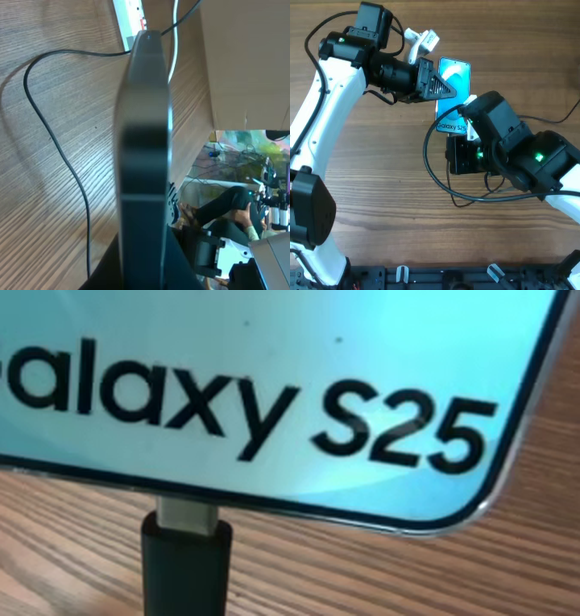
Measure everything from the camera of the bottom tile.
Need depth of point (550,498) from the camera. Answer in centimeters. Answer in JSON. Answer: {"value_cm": 26.1}
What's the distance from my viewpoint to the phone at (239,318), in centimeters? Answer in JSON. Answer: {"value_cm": 5.9}
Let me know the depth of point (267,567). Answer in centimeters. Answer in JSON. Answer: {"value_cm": 30.3}
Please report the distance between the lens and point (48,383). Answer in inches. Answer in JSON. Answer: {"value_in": 2.3}
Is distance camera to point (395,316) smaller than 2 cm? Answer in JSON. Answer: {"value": false}
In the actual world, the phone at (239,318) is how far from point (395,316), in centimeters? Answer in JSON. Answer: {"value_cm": 1.6}
